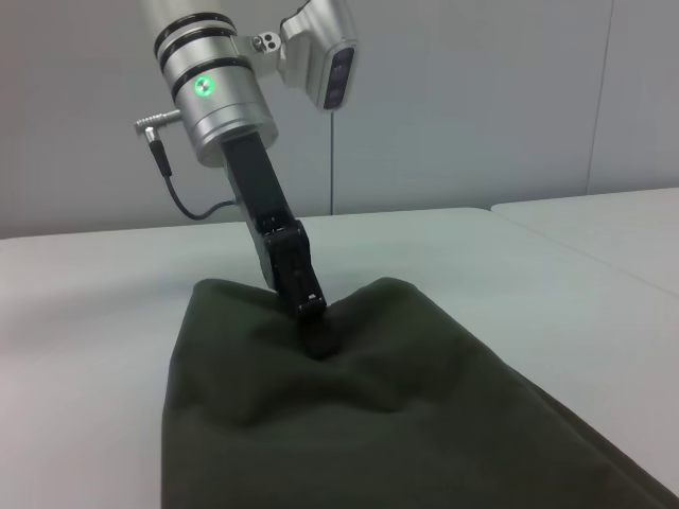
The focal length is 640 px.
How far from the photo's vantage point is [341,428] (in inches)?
13.27

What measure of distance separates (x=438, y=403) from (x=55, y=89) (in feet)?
1.818

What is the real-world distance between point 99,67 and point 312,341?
44.5 cm

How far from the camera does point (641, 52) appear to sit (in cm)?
89.8

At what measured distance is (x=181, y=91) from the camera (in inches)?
16.28

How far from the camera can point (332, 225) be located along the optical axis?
0.772m

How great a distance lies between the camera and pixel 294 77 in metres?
0.476

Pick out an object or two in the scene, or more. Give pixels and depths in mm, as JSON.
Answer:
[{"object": "shirt", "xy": [372, 435], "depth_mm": 331}]

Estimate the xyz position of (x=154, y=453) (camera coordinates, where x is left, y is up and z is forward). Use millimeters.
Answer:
(104, -107, 351)

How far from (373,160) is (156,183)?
27.1cm

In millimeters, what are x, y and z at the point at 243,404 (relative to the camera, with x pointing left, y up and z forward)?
(56, -82, 355)

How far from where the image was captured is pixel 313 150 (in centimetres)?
80.1

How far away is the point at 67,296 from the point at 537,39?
2.134 ft

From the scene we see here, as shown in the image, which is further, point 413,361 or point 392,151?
point 392,151

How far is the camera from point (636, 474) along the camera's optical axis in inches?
12.00

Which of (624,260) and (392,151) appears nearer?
(624,260)

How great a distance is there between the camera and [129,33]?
0.695 metres

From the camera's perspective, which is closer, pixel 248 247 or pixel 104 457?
pixel 104 457
